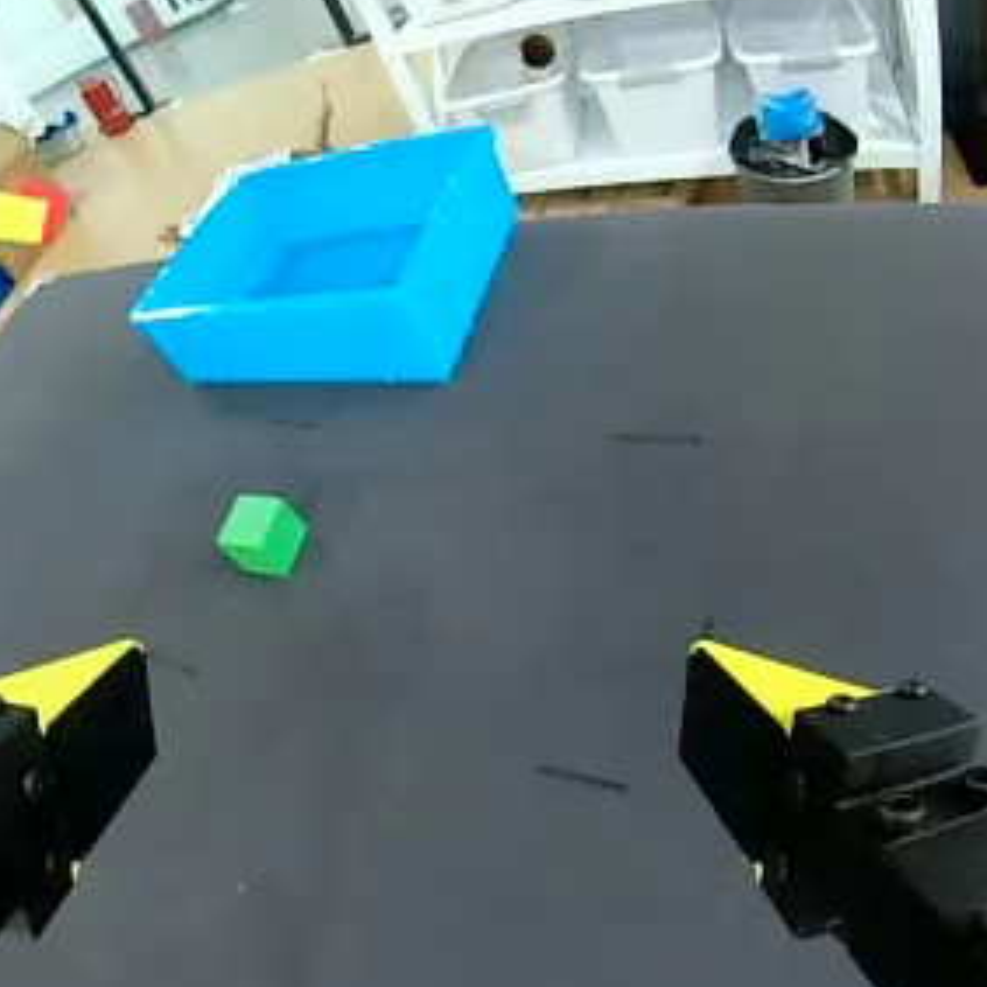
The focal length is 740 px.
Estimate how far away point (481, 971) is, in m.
0.205
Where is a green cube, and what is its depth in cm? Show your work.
Location: (264, 526)
Edges: (225, 516), (304, 555)
Apparent size = sqrt((304 - 225)^2 + (555 - 516)^2) = 88 px
Physical size: about 4.5 cm
Depth = focal length * physical size / apparent size = 740 * 4.5 / 88 = 37.8 cm
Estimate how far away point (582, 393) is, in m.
0.376
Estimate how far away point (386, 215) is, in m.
0.538
